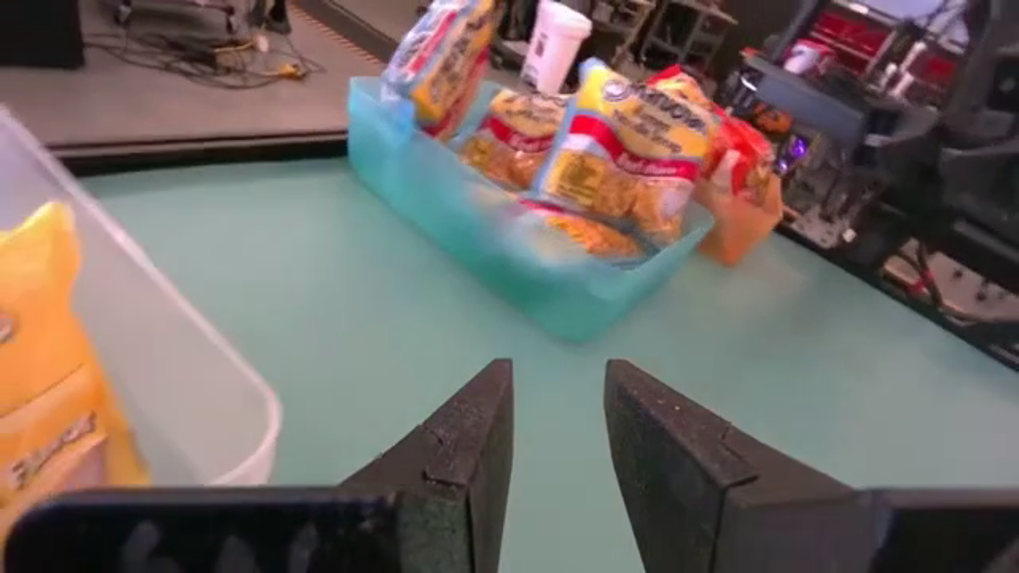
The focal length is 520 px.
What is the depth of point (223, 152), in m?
0.344
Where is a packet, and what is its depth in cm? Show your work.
Position in the image: (621, 169)
Edges: (602, 220), (657, 89)
Apparent span = √((657 - 602)² + (220 - 89)²) = 142 px
Actual span ≈ 10.0 cm
Depth = focal length · actual span / apparent span = 520 · 10.0 / 142 = 36.6 cm
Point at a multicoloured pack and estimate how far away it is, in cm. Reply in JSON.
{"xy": [433, 72], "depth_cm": 33.3}
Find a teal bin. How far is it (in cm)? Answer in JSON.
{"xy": [570, 292], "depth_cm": 31.9}
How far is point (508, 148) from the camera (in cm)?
43.4
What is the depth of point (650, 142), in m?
0.390
